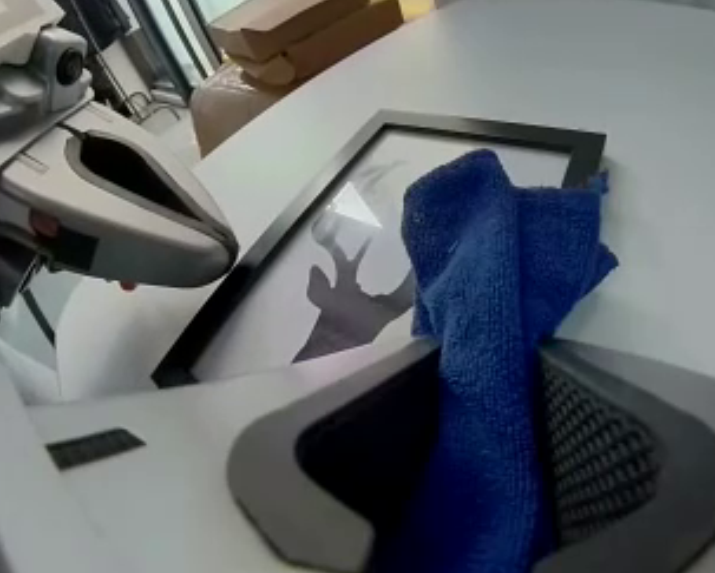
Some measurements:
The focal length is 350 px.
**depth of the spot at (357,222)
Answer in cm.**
18.1 cm.

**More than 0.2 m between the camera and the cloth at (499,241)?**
no

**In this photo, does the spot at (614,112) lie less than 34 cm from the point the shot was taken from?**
yes

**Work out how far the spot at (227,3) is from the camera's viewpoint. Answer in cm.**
Estimated at 131.4 cm.

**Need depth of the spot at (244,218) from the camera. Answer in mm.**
That's 235 mm.

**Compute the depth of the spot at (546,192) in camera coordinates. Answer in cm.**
10.0 cm or so.

